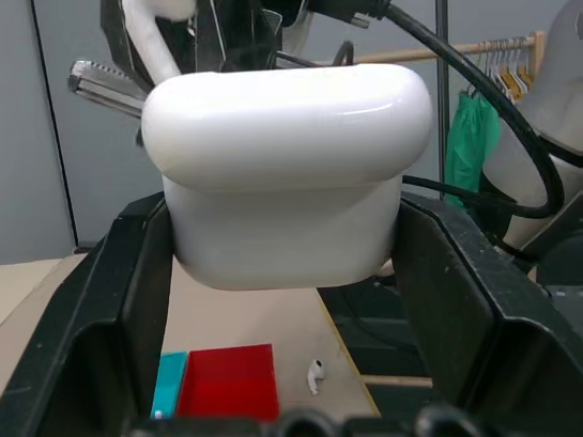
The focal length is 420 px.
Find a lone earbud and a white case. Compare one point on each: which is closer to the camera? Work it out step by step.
Lone earbud: pixel (315, 376), depth ≈ 34.5 cm
White case: pixel (285, 175), depth ≈ 7.2 cm
Depths: 7.2 < 34.5
Closer: white case
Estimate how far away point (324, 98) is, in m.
0.069
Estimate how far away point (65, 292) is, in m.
0.065
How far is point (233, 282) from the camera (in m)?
0.094
